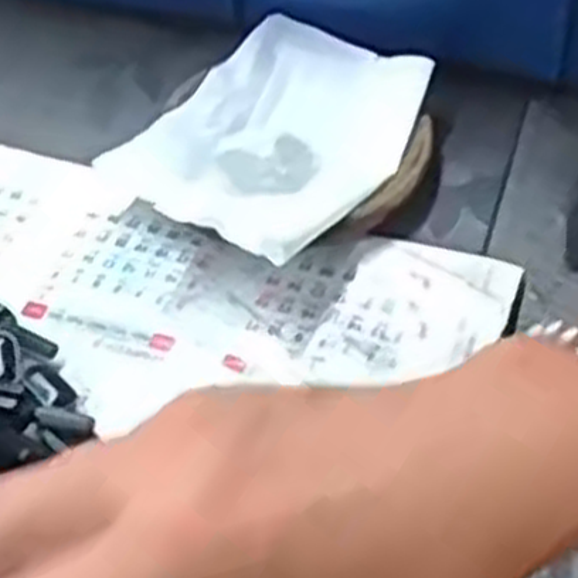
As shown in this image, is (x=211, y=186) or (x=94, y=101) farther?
(x=94, y=101)

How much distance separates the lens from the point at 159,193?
0.453m

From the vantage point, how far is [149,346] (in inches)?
16.07

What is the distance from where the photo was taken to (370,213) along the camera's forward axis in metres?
0.427

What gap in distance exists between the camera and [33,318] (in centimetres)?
42.2

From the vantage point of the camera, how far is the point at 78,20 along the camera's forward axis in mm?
536

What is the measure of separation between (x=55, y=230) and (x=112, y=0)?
0.143 meters

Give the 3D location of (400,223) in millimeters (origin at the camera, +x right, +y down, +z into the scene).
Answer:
(43, -26, 440)

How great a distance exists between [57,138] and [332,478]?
288 millimetres

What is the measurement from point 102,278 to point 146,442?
202mm

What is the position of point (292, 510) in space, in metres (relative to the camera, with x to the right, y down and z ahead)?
(0.001, 0.045, 0.232)

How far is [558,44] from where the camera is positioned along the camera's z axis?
1.544ft

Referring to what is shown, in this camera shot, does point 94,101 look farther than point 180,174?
Yes

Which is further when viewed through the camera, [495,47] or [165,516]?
[495,47]

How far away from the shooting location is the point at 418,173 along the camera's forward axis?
0.446 m

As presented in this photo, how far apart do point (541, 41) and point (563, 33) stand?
13mm

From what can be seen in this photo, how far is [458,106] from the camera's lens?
18.92 inches

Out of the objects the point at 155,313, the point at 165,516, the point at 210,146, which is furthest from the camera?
the point at 210,146

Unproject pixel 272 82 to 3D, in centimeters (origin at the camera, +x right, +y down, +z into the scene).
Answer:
(-0.7, -9.0, 48.3)

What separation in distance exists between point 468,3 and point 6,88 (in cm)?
21.1

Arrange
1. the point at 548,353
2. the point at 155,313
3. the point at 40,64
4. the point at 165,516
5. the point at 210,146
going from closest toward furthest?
1. the point at 165,516
2. the point at 548,353
3. the point at 155,313
4. the point at 210,146
5. the point at 40,64

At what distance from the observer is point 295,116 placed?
473 mm

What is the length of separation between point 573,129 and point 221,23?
16.9 centimetres
